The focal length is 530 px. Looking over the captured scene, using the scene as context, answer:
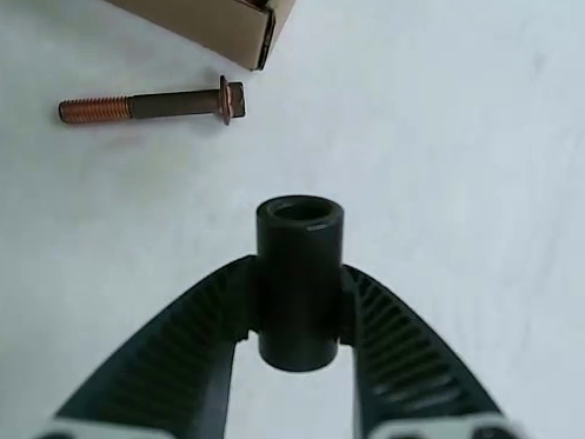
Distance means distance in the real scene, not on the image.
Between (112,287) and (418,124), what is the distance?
15.3cm

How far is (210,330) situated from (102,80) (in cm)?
16.1

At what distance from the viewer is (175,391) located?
3.52 inches

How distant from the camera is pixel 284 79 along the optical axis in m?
0.240

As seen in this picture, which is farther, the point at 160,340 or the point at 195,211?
the point at 195,211

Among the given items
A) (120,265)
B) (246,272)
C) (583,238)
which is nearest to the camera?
(246,272)

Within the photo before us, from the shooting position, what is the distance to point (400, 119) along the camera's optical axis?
0.245 meters

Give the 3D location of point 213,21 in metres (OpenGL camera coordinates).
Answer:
(-0.031, 0.078, -0.210)

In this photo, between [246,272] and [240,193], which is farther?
[240,193]

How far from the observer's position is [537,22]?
26.0cm

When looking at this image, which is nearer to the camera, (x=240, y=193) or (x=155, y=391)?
(x=155, y=391)

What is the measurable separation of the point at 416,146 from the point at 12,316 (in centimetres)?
18.4

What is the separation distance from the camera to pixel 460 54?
253 millimetres

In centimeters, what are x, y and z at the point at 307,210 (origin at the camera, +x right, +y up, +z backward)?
(0.4, 0.2, -13.6)

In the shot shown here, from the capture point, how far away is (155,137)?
229mm

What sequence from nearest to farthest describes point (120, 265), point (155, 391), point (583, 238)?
point (155, 391)
point (120, 265)
point (583, 238)

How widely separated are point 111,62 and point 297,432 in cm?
17.4

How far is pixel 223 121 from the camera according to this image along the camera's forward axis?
0.767 feet

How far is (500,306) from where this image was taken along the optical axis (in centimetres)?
24.0

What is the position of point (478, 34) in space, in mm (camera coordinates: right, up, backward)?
(91, 91, -255)

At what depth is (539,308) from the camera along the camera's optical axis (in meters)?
0.242

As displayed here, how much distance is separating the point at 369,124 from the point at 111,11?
0.124 metres

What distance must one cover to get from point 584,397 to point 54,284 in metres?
0.235
